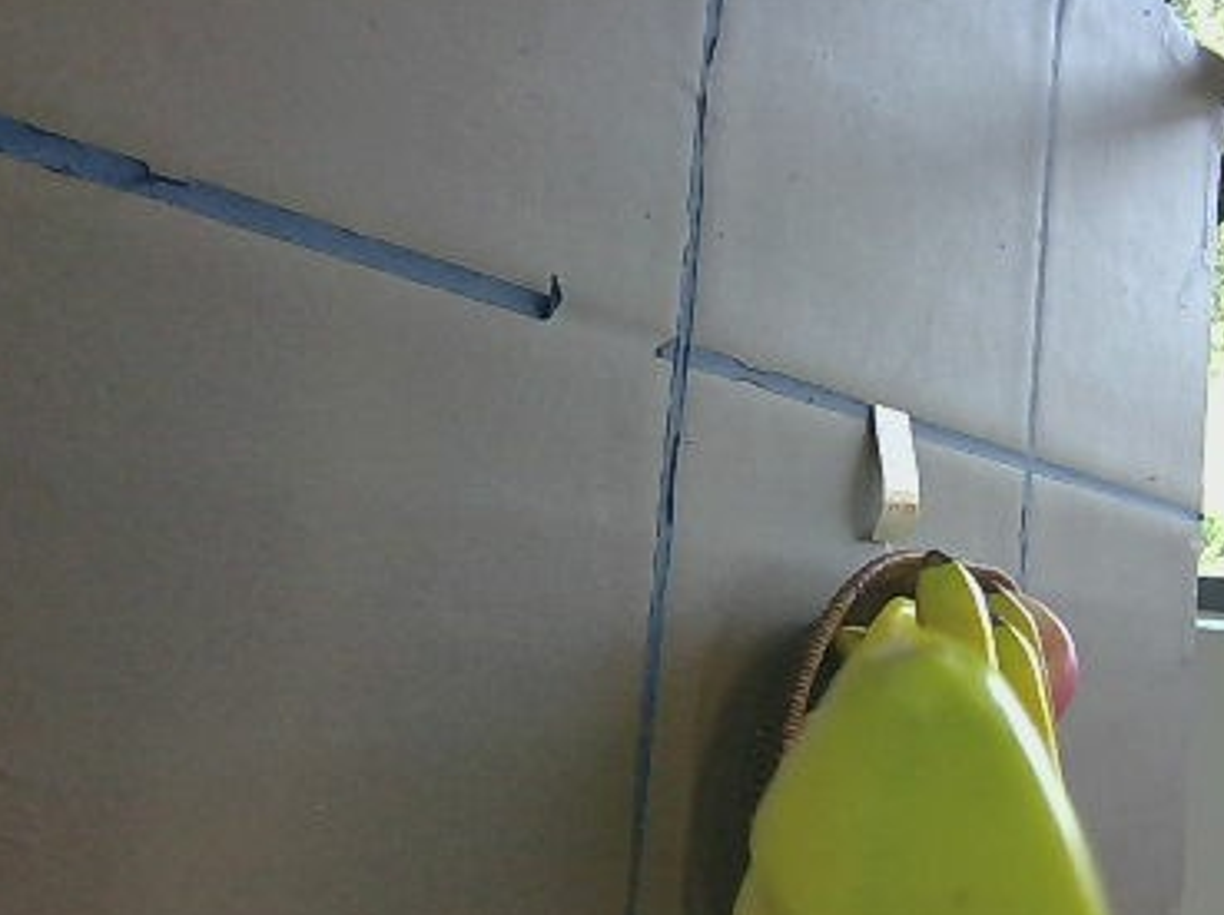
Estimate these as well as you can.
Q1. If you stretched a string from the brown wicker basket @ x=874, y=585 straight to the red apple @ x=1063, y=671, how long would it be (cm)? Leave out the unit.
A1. 15

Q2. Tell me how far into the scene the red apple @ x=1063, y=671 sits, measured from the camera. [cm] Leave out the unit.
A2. 82

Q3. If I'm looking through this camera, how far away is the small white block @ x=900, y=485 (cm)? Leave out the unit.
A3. 83

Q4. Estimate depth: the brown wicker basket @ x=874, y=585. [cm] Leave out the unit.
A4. 73

